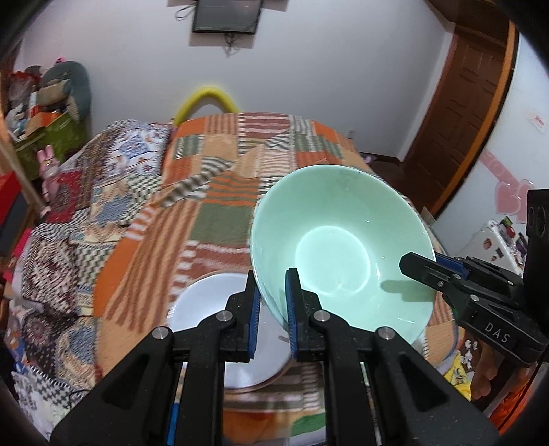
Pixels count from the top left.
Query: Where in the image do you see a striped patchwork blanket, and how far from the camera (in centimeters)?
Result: <219, 205>, 42.5 cm
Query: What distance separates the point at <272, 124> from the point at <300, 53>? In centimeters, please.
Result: ~92.2 cm
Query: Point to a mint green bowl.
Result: <340, 247>
